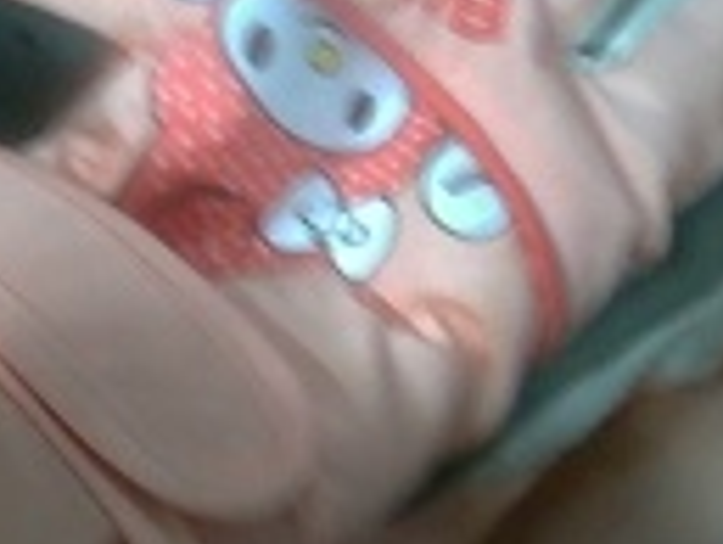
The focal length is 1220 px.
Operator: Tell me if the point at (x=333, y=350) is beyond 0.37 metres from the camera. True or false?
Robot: false
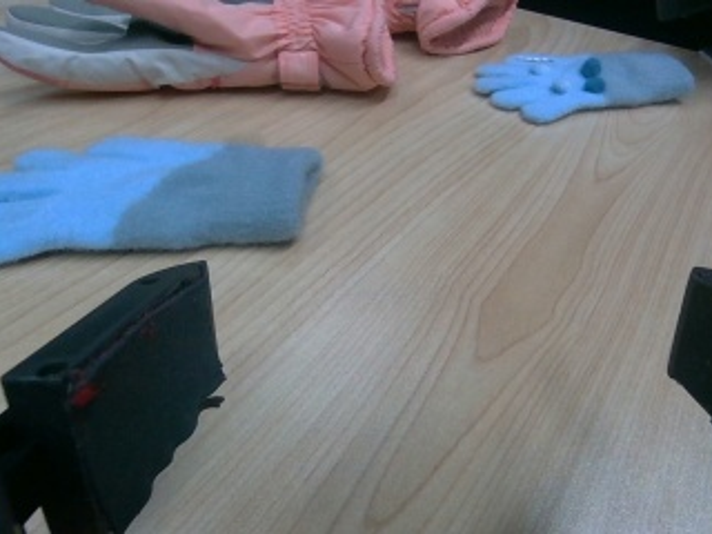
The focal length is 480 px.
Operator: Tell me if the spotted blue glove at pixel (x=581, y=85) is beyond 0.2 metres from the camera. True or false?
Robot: true
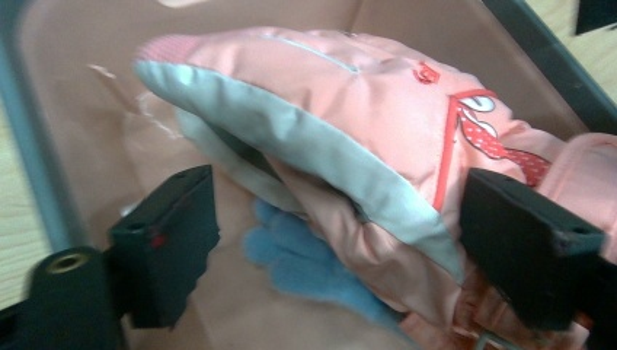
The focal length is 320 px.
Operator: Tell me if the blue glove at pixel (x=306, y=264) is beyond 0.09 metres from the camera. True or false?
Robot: true
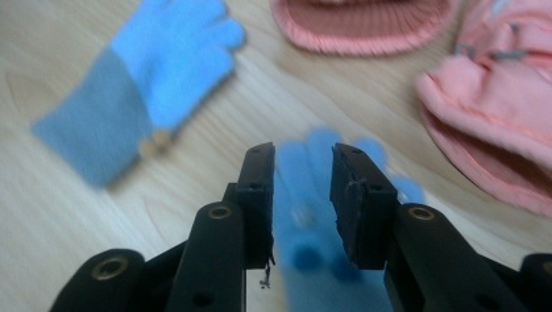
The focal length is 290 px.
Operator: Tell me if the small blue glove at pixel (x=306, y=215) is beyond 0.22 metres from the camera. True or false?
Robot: false
